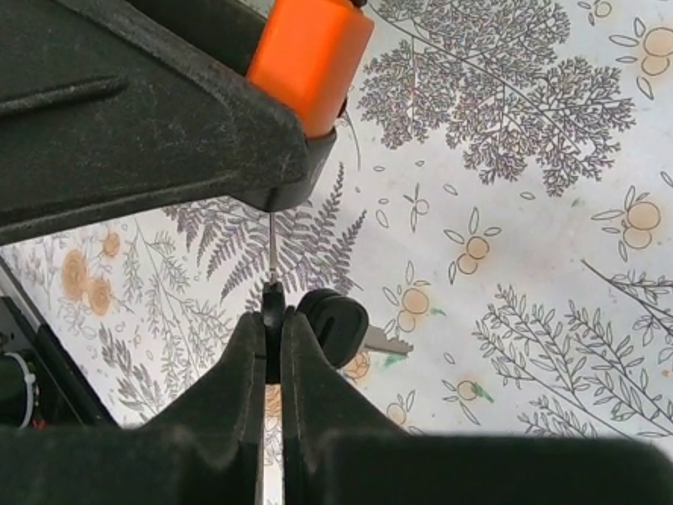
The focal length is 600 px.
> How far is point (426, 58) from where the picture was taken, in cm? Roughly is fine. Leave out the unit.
27
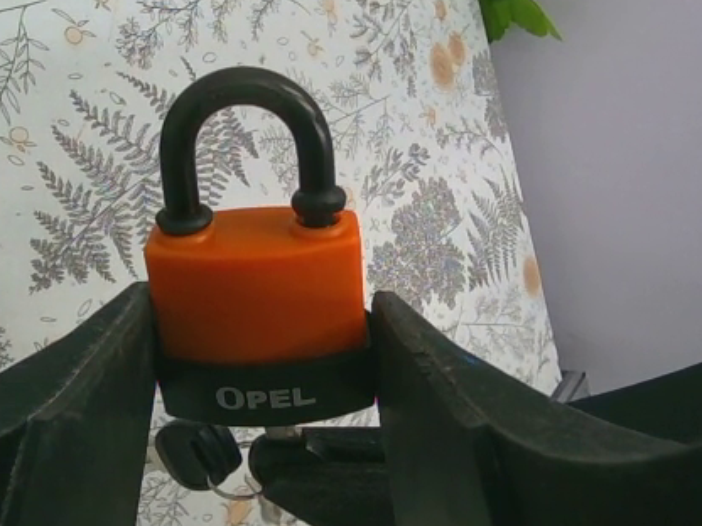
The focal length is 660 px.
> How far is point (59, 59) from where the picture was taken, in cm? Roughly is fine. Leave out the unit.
27
